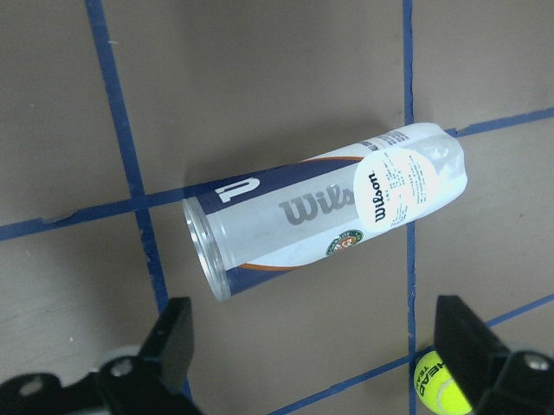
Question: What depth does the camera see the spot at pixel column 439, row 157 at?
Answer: Around 30.1 centimetres.

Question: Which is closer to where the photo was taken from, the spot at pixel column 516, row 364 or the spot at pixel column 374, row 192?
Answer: The spot at pixel column 516, row 364.

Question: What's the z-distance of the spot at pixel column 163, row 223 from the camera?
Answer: Around 30.6 centimetres.

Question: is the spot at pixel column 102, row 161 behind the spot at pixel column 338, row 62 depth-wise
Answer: No.

